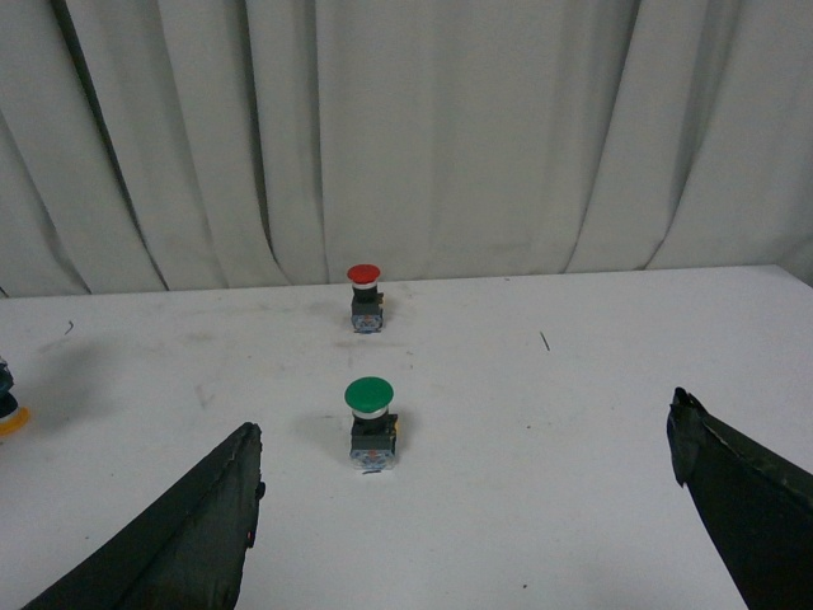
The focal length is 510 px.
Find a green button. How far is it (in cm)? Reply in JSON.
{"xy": [369, 394], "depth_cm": 39.3}
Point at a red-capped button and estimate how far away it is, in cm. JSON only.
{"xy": [362, 273], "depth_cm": 57.7}
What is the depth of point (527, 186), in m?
0.627
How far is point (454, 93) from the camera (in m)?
0.558
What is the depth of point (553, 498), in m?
0.396
